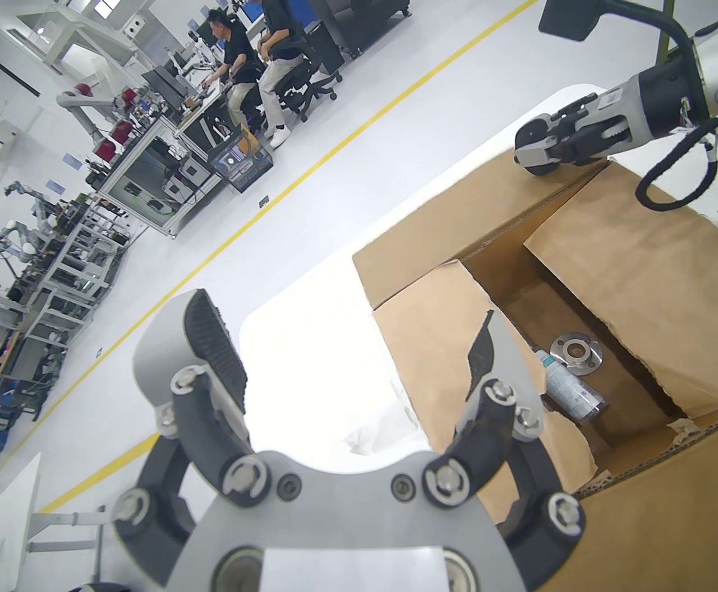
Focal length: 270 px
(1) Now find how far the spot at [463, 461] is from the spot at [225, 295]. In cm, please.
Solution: Approximately 218.0 cm.
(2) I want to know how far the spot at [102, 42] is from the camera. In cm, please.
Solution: Approximately 396.8 cm.
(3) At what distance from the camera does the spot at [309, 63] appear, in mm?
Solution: Approximately 2410 mm.
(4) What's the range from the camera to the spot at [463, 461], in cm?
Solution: Approximately 6.5 cm.
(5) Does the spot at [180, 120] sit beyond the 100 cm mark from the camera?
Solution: Yep.
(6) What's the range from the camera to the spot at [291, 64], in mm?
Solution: Approximately 2344 mm.
